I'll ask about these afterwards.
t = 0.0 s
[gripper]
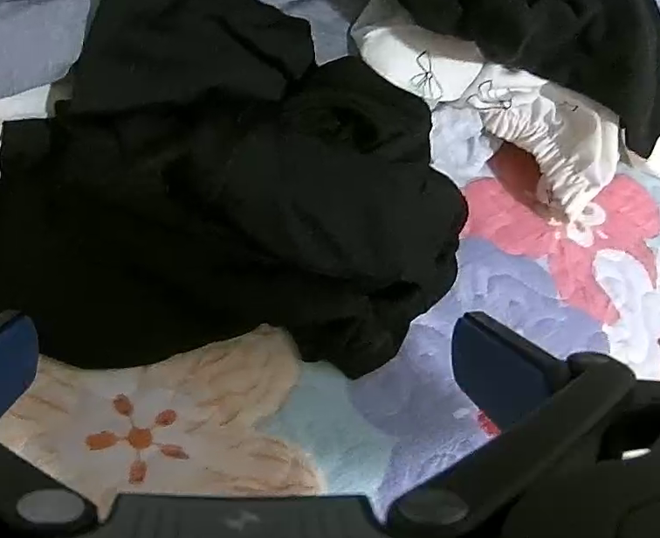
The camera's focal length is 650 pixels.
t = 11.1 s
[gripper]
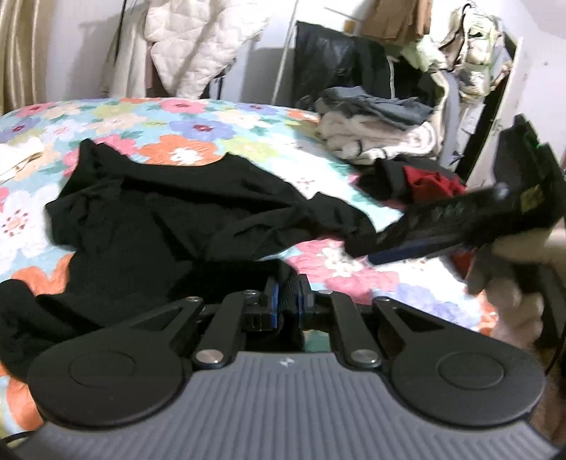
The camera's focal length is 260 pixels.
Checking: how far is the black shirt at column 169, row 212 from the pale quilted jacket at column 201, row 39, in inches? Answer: Approximately 35.0 in
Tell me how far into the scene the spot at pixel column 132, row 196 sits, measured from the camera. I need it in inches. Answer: Approximately 12.1 in
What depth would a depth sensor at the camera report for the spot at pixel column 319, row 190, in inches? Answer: Approximately 17.7 in
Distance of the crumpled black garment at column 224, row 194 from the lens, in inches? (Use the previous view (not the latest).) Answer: Approximately 8.9 in
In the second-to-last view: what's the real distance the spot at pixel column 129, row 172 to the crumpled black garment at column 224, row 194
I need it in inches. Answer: Approximately 1.5 in
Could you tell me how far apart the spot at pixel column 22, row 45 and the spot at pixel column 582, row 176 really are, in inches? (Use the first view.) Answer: Approximately 11.3 in
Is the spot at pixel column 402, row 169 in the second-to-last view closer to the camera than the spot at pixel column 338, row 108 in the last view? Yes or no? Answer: Yes
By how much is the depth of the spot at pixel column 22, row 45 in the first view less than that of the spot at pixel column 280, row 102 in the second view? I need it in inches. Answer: 39.4 in
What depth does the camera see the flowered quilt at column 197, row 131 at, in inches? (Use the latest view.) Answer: Approximately 21.2 in
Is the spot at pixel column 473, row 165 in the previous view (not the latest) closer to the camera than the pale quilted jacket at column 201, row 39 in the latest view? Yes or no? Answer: Yes
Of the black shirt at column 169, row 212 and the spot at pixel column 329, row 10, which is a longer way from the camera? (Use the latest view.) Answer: The spot at pixel column 329, row 10
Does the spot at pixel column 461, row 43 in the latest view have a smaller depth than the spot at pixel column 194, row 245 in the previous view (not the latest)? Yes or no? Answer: No
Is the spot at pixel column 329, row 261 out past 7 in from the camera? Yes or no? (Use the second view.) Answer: Yes
